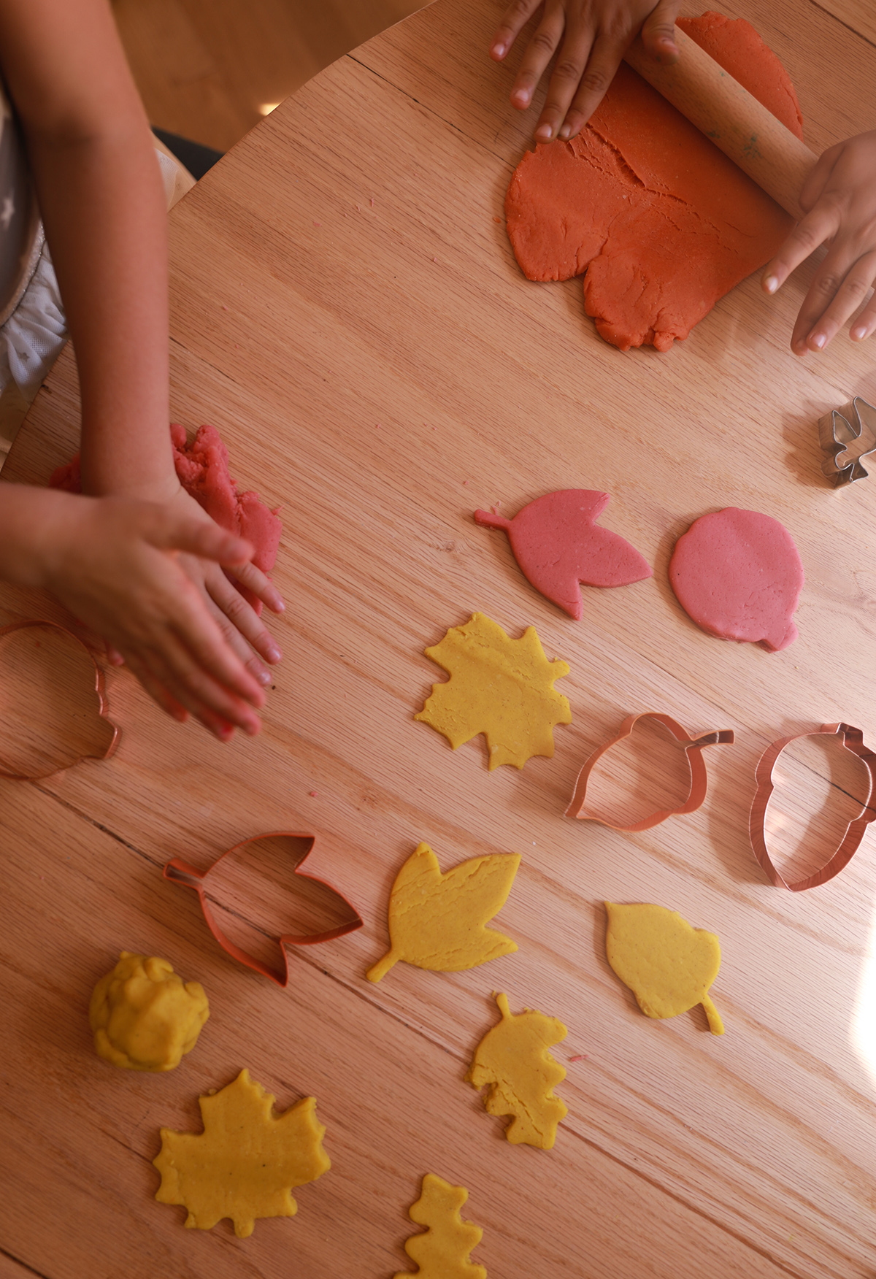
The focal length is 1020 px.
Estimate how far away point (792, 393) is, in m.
0.527
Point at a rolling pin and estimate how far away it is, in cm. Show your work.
Position in the image: (729, 119)
Edges: (637, 37), (801, 185)
Size in pixels = √((801 - 637)² + (185 - 37)²) = 221 px
True size ≈ 10.8 cm
Distance from the camera = focal length × true size / size in pixels = 1020 × 10.8 / 221 = 49.8 cm
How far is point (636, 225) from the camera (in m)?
0.511
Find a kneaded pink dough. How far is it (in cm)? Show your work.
Position in the image: (210, 496)
Edges: (77, 453), (279, 535)
Size in pixels = √((279 - 77)² + (535 - 453)²) = 218 px
True size ≈ 10.3 cm
Distance from the camera = focal length × true size / size in pixels = 1020 × 10.3 / 218 = 48.2 cm
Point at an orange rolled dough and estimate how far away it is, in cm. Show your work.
Position in the image: (651, 200)
Edges: (585, 307), (766, 46)
Size in pixels = √((766 - 585)² + (307 - 46)²) = 318 px
True size ≈ 15.9 cm
Distance from the camera = focal length × true size / size in pixels = 1020 × 15.9 / 318 = 51.0 cm
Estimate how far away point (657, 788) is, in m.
0.516
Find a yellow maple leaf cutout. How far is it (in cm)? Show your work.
Position in the image: (241, 1158)
Edges: (156, 1197), (319, 1122)
Size in pixels = √((319 - 156)² + (1197 - 1122)²) = 179 px
True size ≈ 8.1 cm
Distance from the camera = focal length × true size / size in pixels = 1020 × 8.1 / 179 = 46.2 cm
